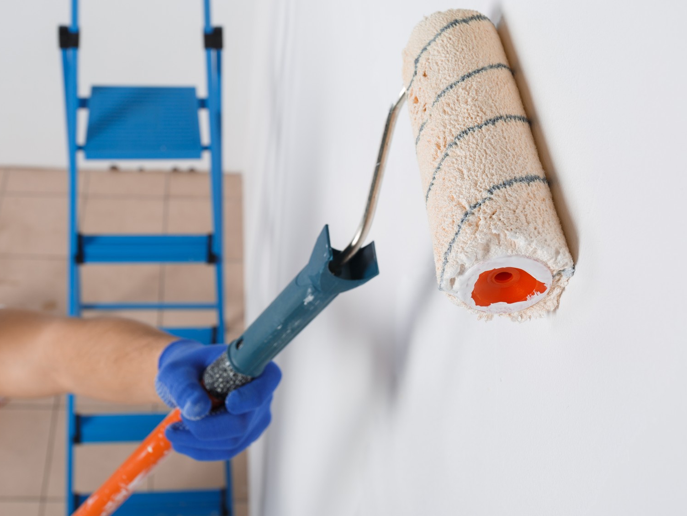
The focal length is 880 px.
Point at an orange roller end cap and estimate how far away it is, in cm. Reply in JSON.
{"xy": [505, 286], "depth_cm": 55.5}
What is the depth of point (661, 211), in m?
0.478
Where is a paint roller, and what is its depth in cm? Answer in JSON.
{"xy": [483, 170], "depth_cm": 53.9}
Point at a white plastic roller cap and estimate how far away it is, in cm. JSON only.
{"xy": [498, 263], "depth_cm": 52.6}
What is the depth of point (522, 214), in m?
0.523
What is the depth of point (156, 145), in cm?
181.9
